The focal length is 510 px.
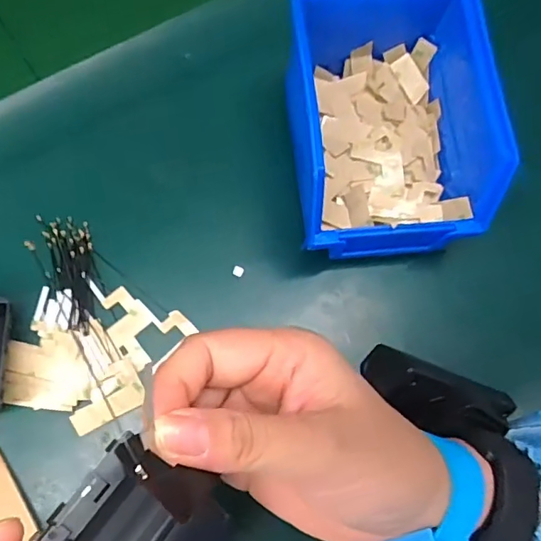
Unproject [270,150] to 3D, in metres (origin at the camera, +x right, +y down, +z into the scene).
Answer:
(-0.002, -0.078, 0.361)

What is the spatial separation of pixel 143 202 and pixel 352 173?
0.133 metres

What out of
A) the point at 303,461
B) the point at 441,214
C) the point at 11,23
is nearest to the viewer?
the point at 303,461

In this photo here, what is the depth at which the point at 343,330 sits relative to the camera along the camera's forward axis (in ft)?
1.077

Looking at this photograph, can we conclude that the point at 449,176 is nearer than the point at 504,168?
No

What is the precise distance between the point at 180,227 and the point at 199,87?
0.100 m

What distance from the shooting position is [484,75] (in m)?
0.317

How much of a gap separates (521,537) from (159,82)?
33.0 cm

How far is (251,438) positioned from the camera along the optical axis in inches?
5.95

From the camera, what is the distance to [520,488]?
7.80 inches

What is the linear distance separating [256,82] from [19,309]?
0.221 m

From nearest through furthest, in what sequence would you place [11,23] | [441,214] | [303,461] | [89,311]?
1. [303,461]
2. [89,311]
3. [441,214]
4. [11,23]

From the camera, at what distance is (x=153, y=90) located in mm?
358

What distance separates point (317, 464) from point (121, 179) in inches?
9.63

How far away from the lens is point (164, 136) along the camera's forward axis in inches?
13.83

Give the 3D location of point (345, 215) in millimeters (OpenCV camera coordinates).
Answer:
(45, -32, 335)

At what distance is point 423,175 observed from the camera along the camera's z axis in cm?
34.4

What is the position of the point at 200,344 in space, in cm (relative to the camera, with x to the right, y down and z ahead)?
(-2.4, 2.5, 16.8)

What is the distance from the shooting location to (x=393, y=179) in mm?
339

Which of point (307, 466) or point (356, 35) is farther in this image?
point (356, 35)

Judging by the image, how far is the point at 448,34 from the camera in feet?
1.137

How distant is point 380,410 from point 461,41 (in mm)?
247

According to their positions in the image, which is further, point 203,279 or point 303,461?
point 203,279
